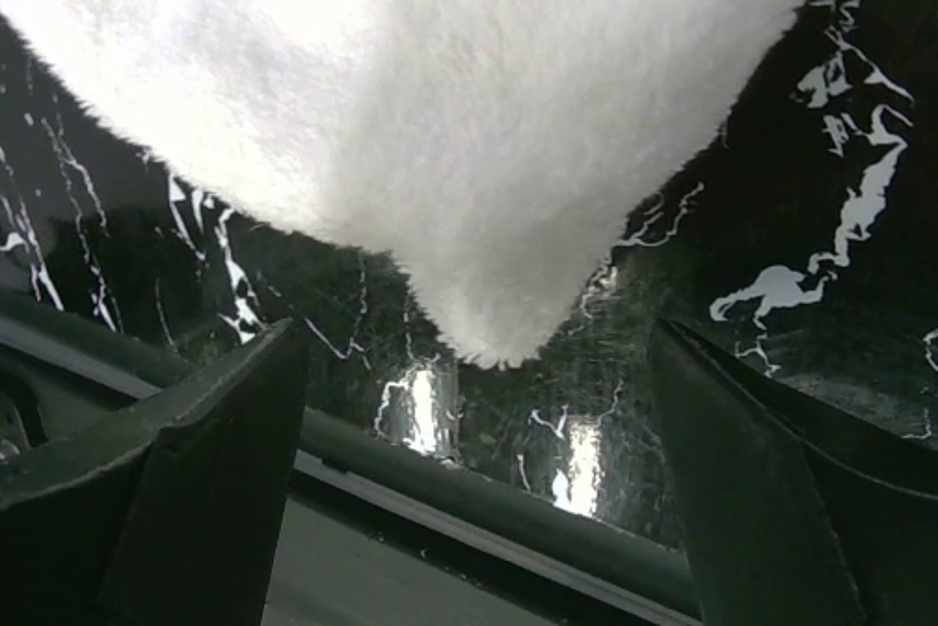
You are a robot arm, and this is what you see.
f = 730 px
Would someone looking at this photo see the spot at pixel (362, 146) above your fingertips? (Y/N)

Y.

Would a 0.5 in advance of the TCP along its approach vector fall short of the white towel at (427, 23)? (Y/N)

Y.

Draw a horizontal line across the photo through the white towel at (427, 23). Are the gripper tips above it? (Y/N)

N.

